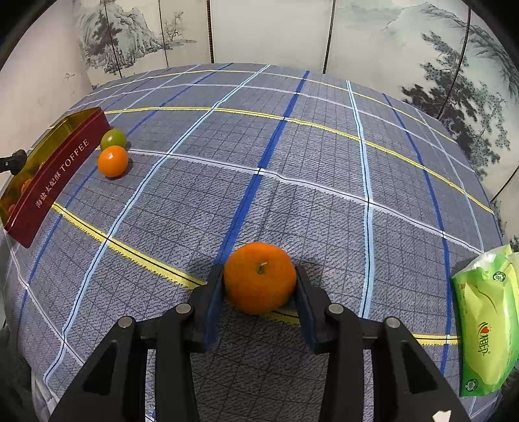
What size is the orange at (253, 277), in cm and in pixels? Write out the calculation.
Physical size ≈ 3.8 cm
Opposite edges: (223, 283), (295, 271)
Size in pixels = √((295 − 223)² + (283 − 271)²) = 73 px
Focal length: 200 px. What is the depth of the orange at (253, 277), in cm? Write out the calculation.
Distance from the camera = focal length × physical size / size in pixels = 200 × 3.8 / 73 = 10.4 cm
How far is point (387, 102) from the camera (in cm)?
32.7
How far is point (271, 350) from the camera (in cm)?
9.9
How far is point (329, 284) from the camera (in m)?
0.122
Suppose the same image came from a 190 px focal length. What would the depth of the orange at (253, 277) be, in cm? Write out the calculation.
Distance from the camera = focal length × physical size / size in pixels = 190 × 3.8 / 73 = 9.9 cm
